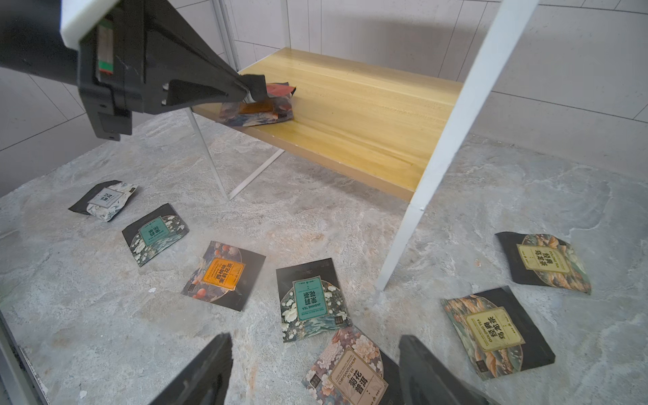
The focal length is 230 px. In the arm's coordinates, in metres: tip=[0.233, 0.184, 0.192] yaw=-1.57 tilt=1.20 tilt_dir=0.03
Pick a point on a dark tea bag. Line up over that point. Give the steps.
Dark tea bag: pixel (543, 259)
Going straight down, the gripper lands at: (325, 397)
Gap right in the image: about 0.296 m
Gap up in the image: about 0.140 m
Image right, in the arm's axes = (cos(yaw), sin(yaw)) = (cos(-1.57), sin(-1.57)) = (0.001, -1.000)
Image up, in the arm's axes = (-sin(yaw), cos(yaw)) = (1.000, 0.001)
Move = gap right * image right + gap up * image up = 0.296 * (0.001, -1.000) + 0.140 * (1.000, 0.001) = (0.140, -0.296) m
Goal = tip + move = (0.233, 0.184) + (0.140, -0.296) = (0.373, -0.112) m
Distance to move = sqrt(0.140^2 + (-0.296)^2) = 0.327 m
Lined up before the move (within 0.02 m)? 0.327 >= 0.02, so no
